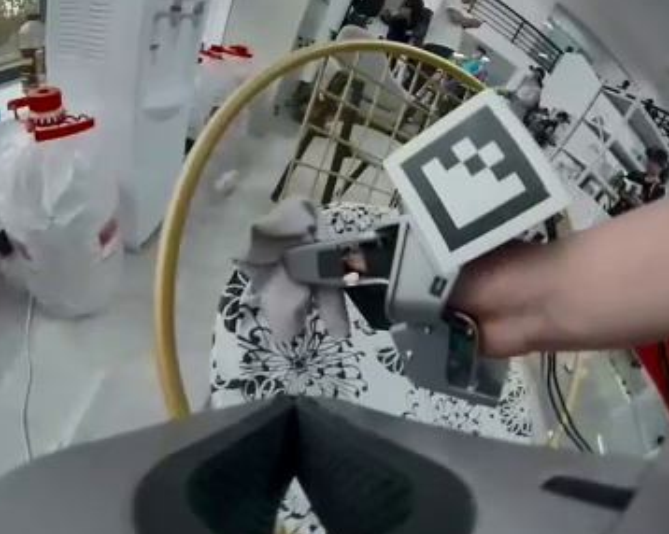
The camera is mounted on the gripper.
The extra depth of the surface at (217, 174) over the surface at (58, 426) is 79.1 centimeters.
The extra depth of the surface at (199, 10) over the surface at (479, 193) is 35.1 centimeters.
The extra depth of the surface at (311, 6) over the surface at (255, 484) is 116.7 centimeters.
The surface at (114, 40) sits 34.4 centimeters from the camera.
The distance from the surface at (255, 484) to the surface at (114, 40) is 68.8 centimeters.
